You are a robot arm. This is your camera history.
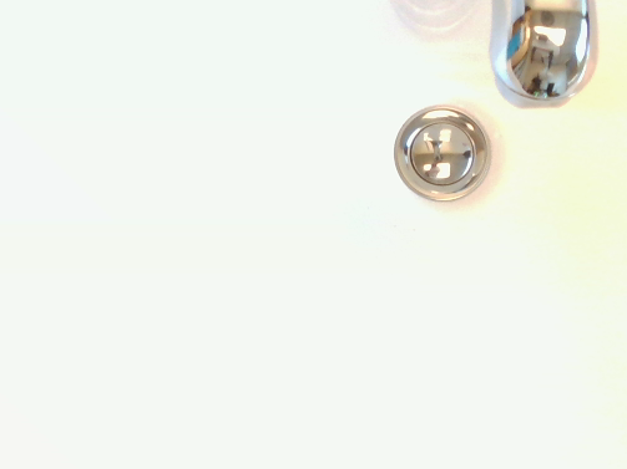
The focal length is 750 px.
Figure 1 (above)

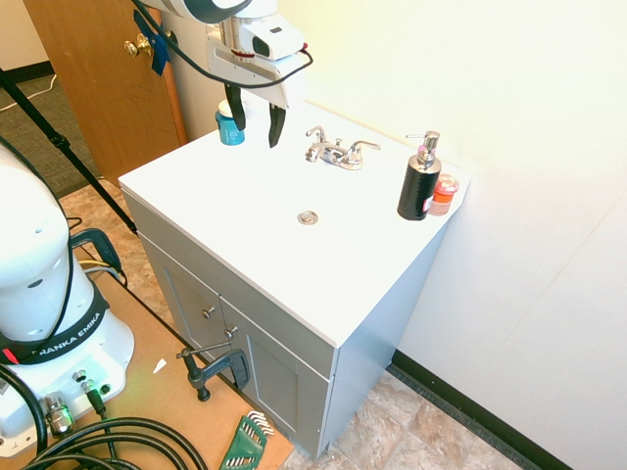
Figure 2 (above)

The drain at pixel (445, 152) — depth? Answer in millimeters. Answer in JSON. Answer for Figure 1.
{"answer_mm": 504}
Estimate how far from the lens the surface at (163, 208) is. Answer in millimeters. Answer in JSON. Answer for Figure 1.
{"answer_mm": 516}
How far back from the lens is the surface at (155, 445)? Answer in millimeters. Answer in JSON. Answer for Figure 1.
{"answer_mm": 508}
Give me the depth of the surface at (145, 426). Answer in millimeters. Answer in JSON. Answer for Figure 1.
{"answer_mm": 509}
